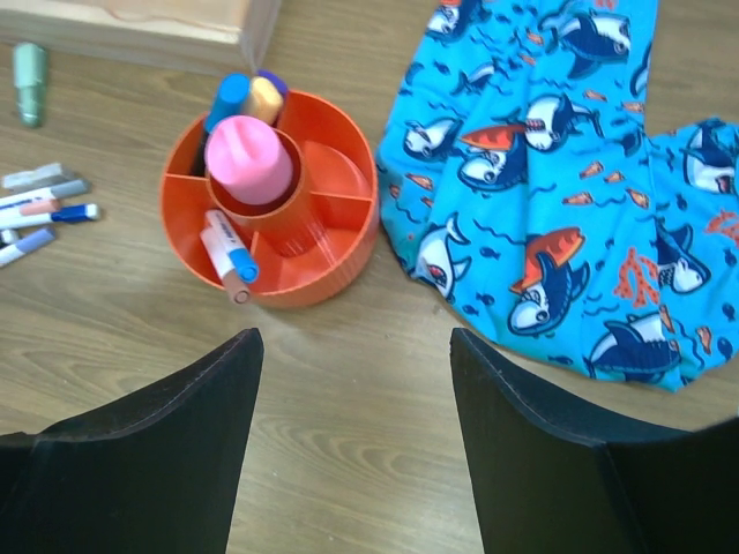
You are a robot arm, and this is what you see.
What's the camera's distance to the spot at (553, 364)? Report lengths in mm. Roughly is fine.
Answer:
360
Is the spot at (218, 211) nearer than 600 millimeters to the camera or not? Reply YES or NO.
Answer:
YES
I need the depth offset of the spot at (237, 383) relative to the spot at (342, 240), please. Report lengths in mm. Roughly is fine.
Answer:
-244
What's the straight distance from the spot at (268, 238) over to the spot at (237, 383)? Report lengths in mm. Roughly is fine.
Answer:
203
